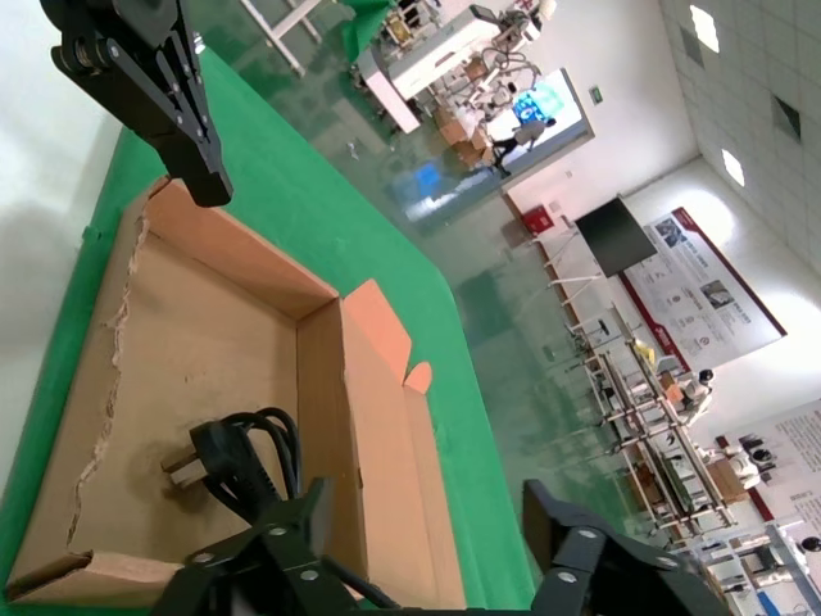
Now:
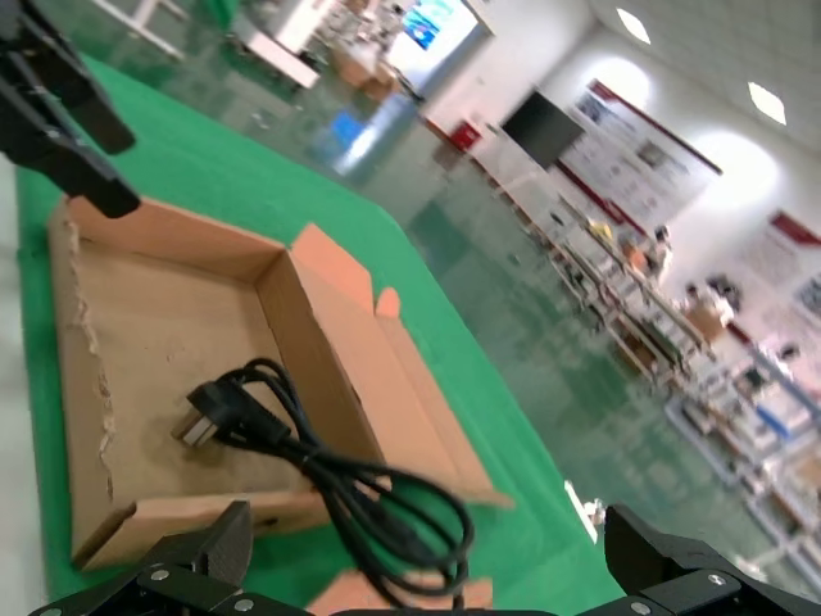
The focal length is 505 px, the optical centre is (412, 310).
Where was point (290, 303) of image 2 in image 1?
[325, 355]
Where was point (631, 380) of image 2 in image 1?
[633, 514]
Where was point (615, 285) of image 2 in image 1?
[643, 411]
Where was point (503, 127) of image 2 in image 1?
[577, 223]
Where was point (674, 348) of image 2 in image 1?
[686, 495]
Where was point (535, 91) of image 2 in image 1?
[618, 198]
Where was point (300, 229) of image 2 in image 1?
[359, 280]
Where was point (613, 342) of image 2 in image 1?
[625, 467]
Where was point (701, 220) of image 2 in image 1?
[750, 375]
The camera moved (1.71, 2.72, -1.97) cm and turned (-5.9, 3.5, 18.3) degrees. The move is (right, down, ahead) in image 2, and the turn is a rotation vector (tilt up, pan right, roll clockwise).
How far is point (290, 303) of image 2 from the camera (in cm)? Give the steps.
In image 1: (325, 355)
Lens distortion: small
Without the rotation = (325, 355) rotated by (5.9, -3.5, -18.3) degrees = (305, 334)
Shift in y = 334 - 303 = 31 px
Pixels from centre = 334 - 310 = 24 px
Depth = (focal length * move down - pixels from centre * move ahead) / shift = (505 * 2.72 - 24 * (-1.97)) / 31 = (1373.6 - (-47.28)) / 31 = 1420.88 / 31 = 45.8 cm
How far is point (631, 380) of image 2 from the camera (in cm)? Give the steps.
In image 1: (633, 514)
Lens distortion: small
Without the rotation = (633, 514) rotated by (5.9, -3.5, -18.3) degrees = (634, 382)
Shift in x = 634 - 631 = 3 px, too small to triangulate
Depth ~ 466.0 cm
